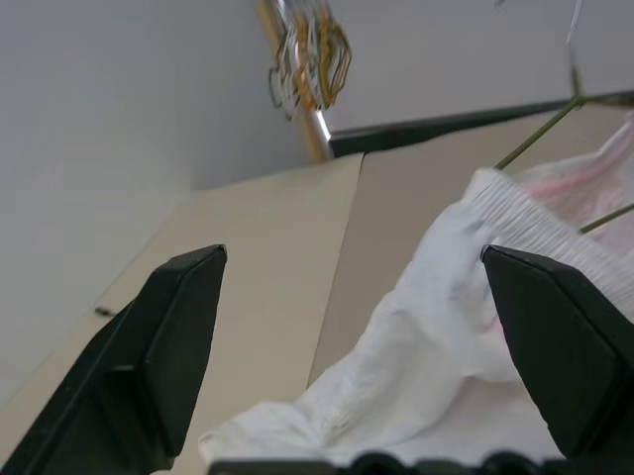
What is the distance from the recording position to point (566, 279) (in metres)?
0.076

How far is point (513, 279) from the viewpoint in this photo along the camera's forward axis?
91 mm

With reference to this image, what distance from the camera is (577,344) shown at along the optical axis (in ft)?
0.225

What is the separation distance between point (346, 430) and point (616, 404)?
0.669 ft

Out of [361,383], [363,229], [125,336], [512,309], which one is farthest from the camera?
[363,229]

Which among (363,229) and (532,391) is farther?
(363,229)

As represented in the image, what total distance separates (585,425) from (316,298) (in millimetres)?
403

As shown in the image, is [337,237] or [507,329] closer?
[507,329]

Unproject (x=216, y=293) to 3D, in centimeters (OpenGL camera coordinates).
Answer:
(-2.5, -1.4, -9.7)

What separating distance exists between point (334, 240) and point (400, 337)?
337mm

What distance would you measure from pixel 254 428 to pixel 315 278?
0.222 meters

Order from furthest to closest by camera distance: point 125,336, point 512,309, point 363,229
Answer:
point 363,229 > point 512,309 > point 125,336

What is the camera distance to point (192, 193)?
2.932 ft

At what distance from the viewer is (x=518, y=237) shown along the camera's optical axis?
0.530 feet

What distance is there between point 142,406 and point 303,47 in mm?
707

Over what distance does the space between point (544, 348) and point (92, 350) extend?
0.084m

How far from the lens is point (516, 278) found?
90 millimetres

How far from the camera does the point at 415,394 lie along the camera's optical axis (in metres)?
0.236

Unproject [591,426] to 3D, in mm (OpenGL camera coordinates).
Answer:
(47, -32, -66)

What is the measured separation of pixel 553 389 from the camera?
76 mm

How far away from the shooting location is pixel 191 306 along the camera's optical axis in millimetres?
77

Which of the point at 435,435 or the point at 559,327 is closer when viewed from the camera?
the point at 559,327

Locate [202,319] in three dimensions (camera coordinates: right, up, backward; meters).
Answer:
(-0.024, -0.018, -0.085)
